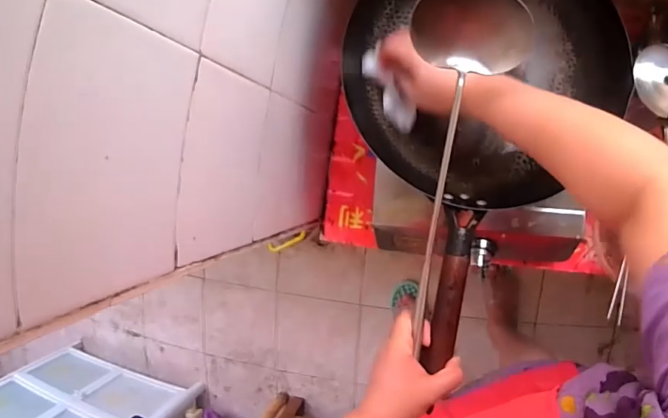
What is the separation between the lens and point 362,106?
0.52 metres

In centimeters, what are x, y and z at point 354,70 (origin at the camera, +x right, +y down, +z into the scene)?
(1.9, -15.8, 51.9)

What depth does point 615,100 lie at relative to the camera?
1.517ft

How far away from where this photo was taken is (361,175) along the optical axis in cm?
73.0

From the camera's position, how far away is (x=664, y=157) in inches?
11.12

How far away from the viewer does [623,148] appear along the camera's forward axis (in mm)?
305

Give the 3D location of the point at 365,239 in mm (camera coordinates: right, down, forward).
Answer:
(51, 48, 747)

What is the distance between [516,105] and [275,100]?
24.2cm

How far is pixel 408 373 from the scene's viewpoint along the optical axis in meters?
0.43

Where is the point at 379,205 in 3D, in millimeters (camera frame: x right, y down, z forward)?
(62, -4, 633)

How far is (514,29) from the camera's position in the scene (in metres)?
0.36

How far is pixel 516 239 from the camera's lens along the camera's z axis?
1.963ft

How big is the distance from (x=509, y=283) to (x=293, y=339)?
0.64 metres

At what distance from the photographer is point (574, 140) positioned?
1.131ft

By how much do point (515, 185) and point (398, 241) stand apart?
0.21m
